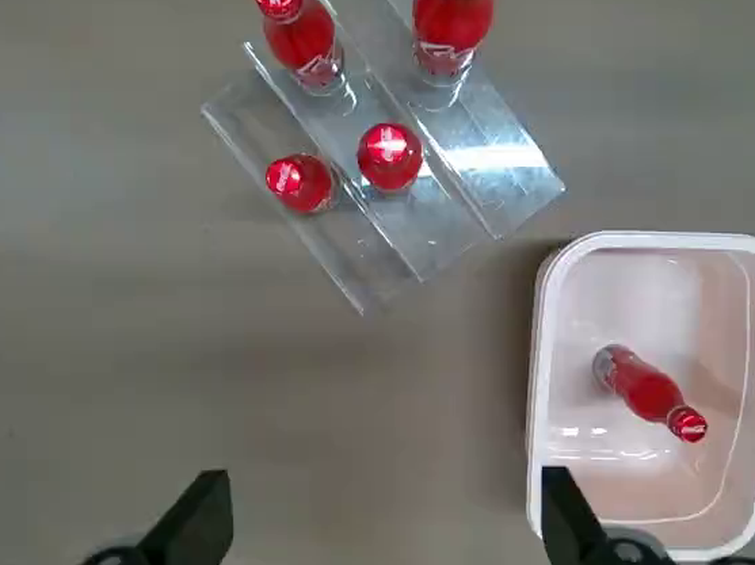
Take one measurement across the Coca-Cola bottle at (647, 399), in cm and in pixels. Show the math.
Actual size ≈ 5.2 cm
Edges: (637, 415), (664, 373)
Apparent size = √((664 - 637)² + (415 - 373)²) = 50 px
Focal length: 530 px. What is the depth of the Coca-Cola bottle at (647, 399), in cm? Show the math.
Distance = focal length · actual size / apparent size = 530 · 5.2 / 50 = 55.1 cm
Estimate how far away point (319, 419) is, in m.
0.639
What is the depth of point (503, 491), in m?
0.659
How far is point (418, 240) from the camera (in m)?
0.589
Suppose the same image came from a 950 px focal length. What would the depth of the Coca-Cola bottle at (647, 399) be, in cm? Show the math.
Distance = focal length · actual size / apparent size = 950 · 5.2 / 50 = 98.8 cm
